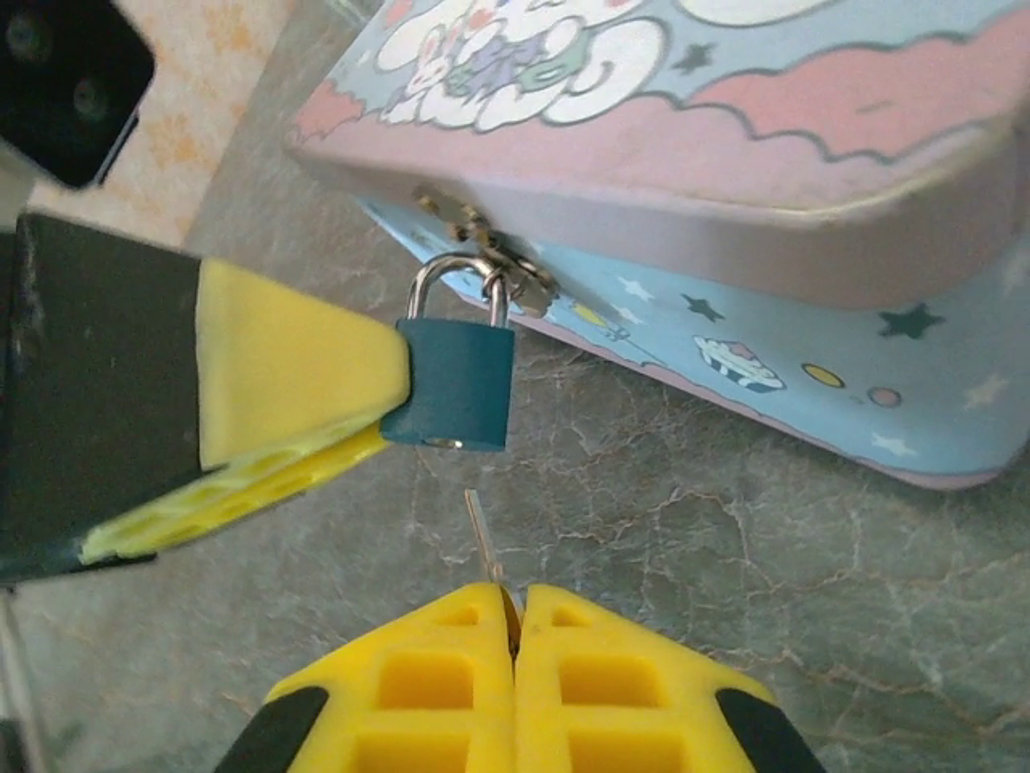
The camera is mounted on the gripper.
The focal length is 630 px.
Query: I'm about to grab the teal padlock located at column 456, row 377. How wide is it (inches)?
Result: 0.8 in.
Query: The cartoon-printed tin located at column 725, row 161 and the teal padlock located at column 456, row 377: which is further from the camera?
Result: The teal padlock.
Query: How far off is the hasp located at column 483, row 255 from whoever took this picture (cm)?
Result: 13.2 cm.
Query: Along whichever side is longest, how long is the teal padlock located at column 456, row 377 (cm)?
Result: 4.1 cm.
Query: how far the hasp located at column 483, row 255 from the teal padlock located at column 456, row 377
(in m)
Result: 0.028 m.
